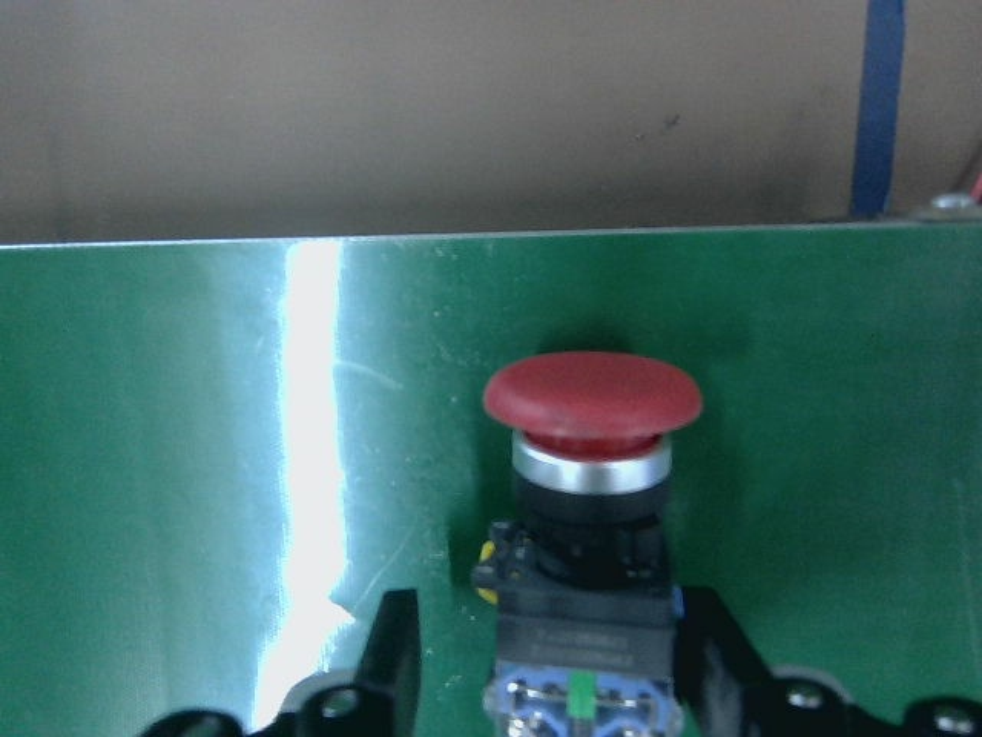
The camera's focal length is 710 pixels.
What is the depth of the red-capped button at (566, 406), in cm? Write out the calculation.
Actual size ≈ 4.1 cm
Opposite edges: (485, 406), (700, 406)
Size in pixels = 700 − 485 = 215 px
Depth = focal length × actual size / size in pixels = 710 × 4.1 / 215 = 13.5 cm
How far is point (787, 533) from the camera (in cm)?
15.2
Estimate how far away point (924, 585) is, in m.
0.15
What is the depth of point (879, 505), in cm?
14.8
